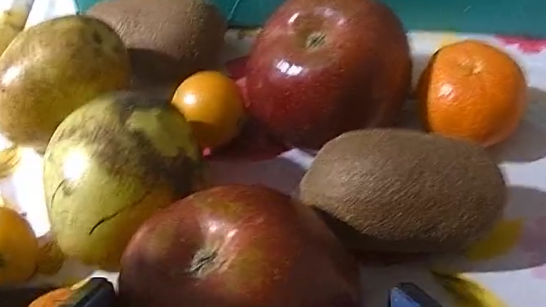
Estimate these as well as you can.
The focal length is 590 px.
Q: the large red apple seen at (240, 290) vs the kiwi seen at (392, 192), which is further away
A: The kiwi.
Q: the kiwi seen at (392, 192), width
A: 3.9 centimeters.
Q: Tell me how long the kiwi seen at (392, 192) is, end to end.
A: 6.8 centimeters.
